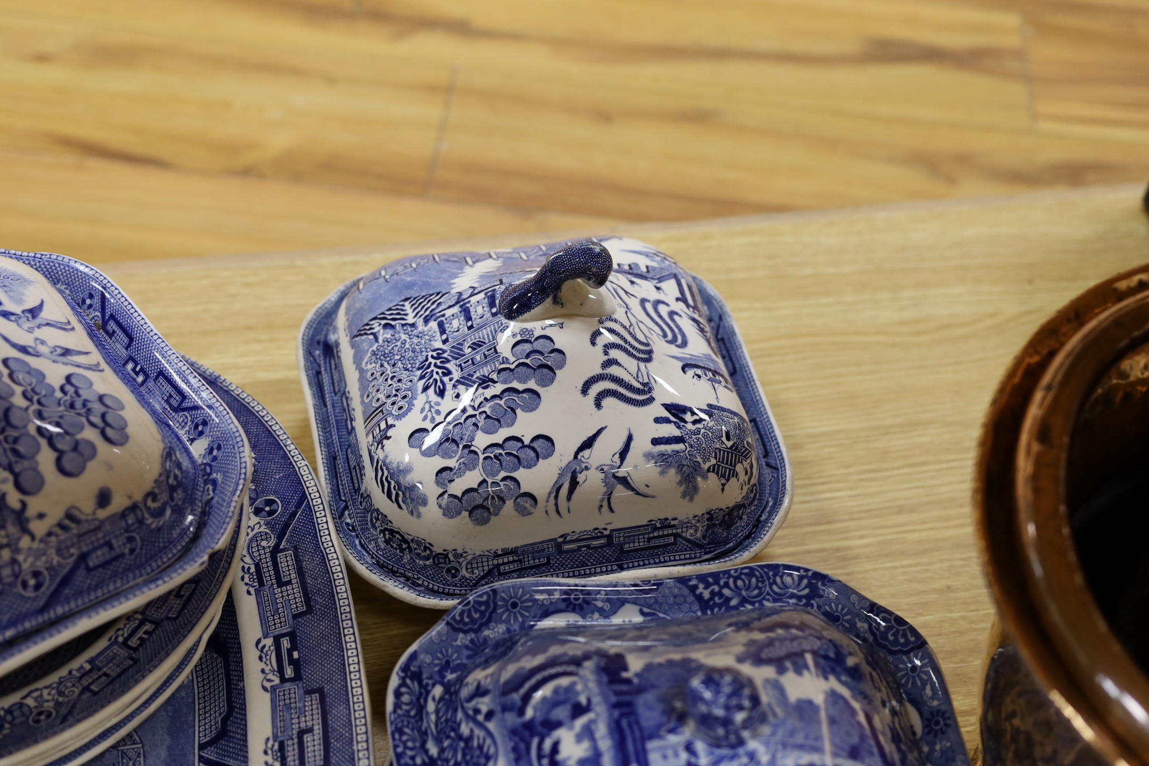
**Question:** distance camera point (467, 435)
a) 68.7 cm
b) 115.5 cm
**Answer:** a

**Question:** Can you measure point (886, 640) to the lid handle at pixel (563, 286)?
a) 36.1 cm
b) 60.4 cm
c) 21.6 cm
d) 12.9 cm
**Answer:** c

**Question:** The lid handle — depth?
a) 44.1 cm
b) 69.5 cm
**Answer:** b

